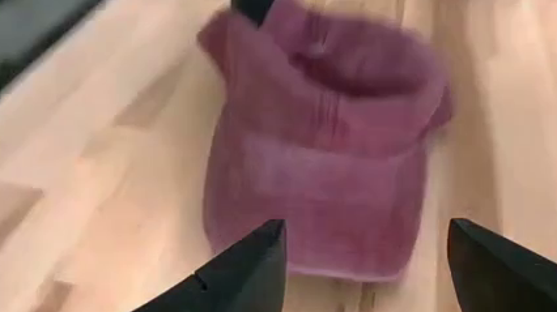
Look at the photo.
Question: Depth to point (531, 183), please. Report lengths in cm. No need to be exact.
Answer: 31 centimeters

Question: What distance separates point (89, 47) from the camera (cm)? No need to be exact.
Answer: 46 centimeters

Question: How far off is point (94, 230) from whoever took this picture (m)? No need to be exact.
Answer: 0.30 meters

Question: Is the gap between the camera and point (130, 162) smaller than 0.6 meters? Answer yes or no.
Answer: yes

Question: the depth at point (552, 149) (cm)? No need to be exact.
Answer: 33 centimeters

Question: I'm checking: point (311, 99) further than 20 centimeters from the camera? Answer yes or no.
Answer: yes

